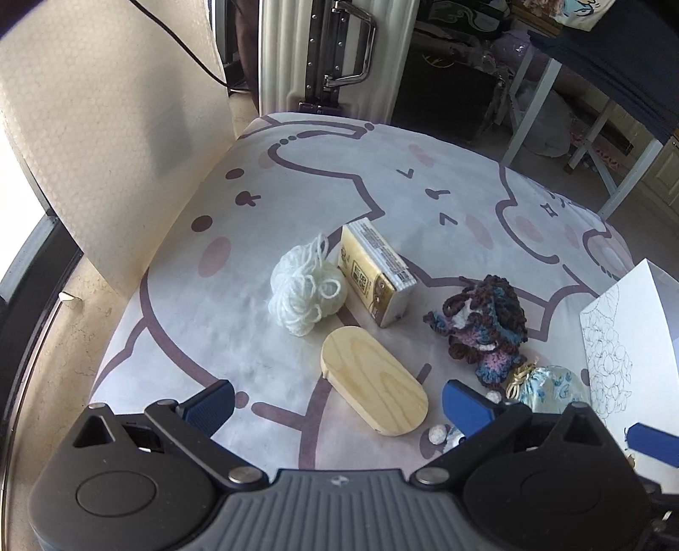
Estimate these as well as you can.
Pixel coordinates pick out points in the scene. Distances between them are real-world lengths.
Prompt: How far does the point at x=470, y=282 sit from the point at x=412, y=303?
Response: That's roughly 74 mm.

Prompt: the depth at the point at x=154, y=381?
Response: Estimated at 220 mm.

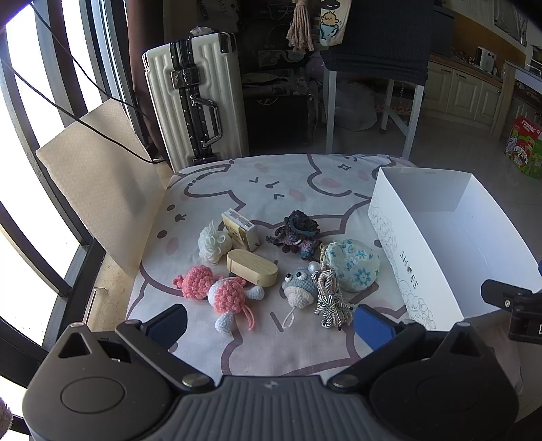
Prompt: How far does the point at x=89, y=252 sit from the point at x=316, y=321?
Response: That's roughly 456 mm.

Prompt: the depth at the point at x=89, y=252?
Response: Estimated at 422 mm.

